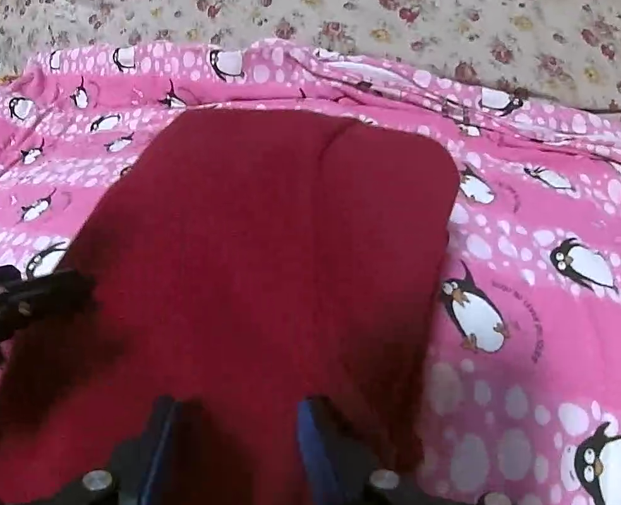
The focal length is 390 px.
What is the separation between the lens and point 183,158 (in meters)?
0.200

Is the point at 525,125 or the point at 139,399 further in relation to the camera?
the point at 525,125

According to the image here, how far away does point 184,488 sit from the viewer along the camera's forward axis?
0.096m

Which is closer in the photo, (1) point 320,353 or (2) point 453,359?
(1) point 320,353

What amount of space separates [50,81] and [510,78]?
70.2 cm

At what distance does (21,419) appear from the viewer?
0.116 meters

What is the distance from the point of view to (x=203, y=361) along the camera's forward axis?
12.7 centimetres

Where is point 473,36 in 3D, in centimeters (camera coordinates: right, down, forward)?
(19.7, -25.0, 36.9)

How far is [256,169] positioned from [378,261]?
76 mm

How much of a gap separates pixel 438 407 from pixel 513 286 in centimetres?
9.6

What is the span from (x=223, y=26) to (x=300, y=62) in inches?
5.44

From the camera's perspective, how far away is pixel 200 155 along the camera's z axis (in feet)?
0.645

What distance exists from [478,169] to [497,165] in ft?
0.088

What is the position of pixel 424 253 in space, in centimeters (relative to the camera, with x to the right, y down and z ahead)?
(4.2, -0.1, 13.9)

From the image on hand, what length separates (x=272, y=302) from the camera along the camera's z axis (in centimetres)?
13.7

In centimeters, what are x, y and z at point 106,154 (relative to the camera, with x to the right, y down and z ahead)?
(-22.8, -12.0, 39.3)

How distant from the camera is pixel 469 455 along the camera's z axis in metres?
0.141

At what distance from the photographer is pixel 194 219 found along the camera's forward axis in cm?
16.9

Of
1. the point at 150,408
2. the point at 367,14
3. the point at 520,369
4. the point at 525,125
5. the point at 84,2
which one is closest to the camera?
the point at 150,408

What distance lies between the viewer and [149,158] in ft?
0.695

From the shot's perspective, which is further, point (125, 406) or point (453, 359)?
point (453, 359)

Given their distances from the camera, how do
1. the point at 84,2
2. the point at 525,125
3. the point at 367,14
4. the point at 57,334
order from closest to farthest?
1. the point at 57,334
2. the point at 525,125
3. the point at 367,14
4. the point at 84,2

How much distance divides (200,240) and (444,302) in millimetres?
129
